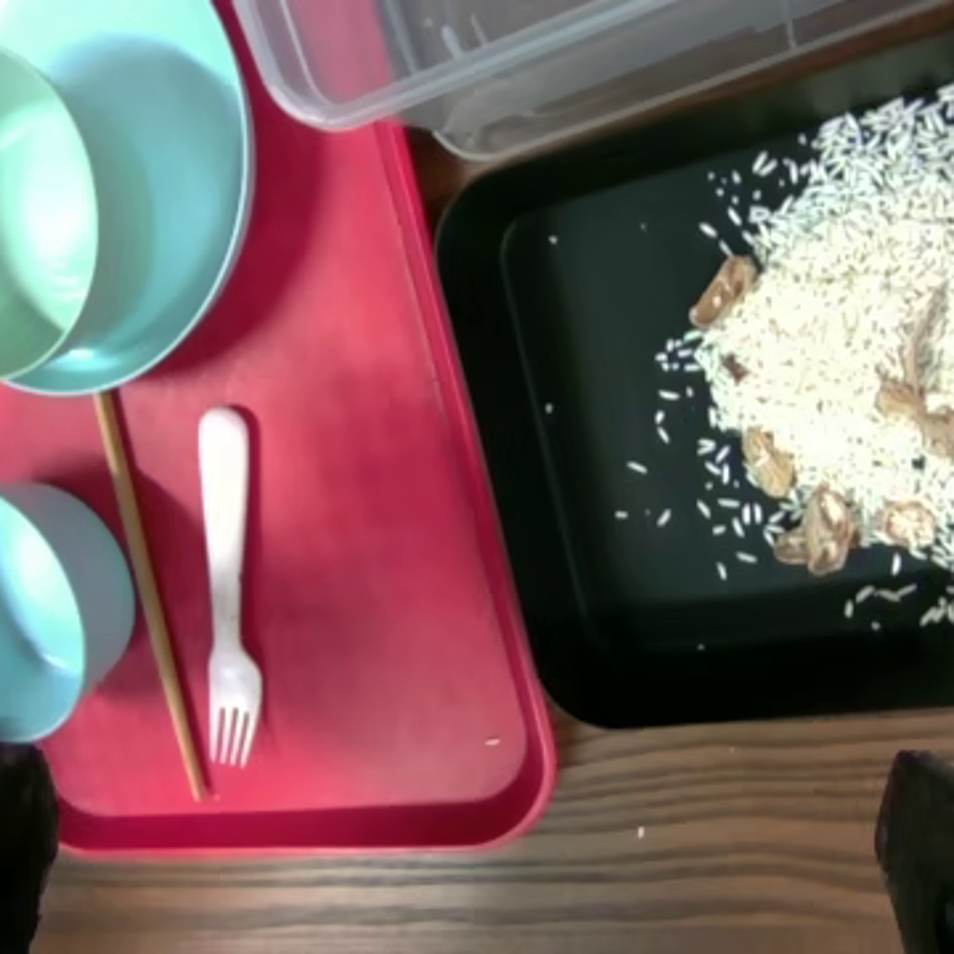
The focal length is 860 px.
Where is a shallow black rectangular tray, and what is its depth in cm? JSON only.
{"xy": [576, 255], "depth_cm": 29.4}
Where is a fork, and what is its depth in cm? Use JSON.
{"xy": [223, 438], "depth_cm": 35.0}
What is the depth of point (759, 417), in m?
0.284
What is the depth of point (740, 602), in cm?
30.3
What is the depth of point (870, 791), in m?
0.304
